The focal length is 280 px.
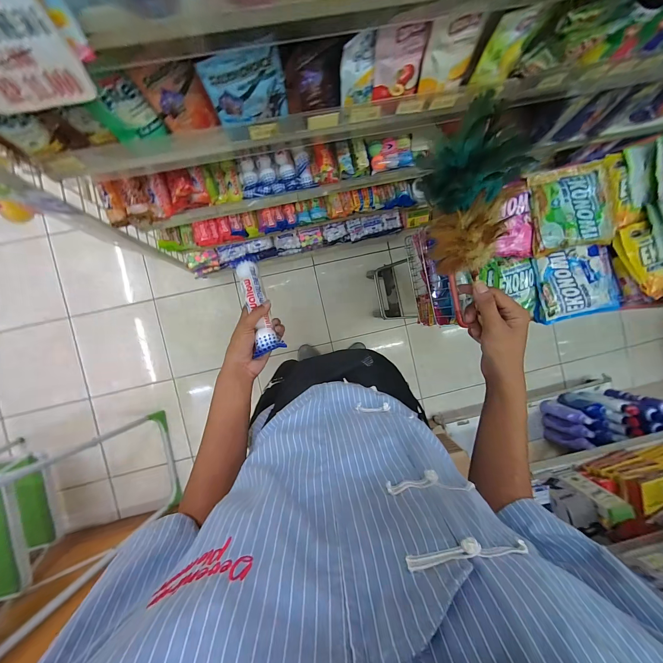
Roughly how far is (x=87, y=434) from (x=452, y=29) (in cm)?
201.7

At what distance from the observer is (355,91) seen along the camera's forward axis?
49.3 centimetres

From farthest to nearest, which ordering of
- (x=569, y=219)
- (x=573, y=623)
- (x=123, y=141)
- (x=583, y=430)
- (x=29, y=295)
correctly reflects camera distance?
(x=29, y=295) → (x=583, y=430) → (x=569, y=219) → (x=123, y=141) → (x=573, y=623)

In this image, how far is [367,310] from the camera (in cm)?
153.4

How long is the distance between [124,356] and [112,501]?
2.470 ft

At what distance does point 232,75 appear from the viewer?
1.381ft

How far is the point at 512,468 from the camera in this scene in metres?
0.35

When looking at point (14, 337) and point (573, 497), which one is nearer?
point (573, 497)

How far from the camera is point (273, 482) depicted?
26.9 cm

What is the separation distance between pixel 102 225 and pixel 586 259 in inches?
46.01

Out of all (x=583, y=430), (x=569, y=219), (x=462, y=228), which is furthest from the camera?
(x=583, y=430)

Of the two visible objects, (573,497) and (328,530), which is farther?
(573,497)

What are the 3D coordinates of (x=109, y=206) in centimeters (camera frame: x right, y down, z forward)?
(-54.9, -30.9, 68.9)

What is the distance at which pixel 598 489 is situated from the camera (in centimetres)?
87.9

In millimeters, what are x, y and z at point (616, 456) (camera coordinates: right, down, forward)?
(1063, 465, 1039)

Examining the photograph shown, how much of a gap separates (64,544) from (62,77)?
169.7 centimetres

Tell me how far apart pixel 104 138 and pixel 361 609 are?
27.69 inches

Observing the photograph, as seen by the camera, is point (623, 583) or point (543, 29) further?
point (543, 29)

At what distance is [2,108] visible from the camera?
33.0cm

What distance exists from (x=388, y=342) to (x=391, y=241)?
1.755ft

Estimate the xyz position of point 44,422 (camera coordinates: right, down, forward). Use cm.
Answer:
(-147.4, 46.6, 142.8)

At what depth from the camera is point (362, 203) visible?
1011 mm

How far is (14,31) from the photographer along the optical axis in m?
0.28
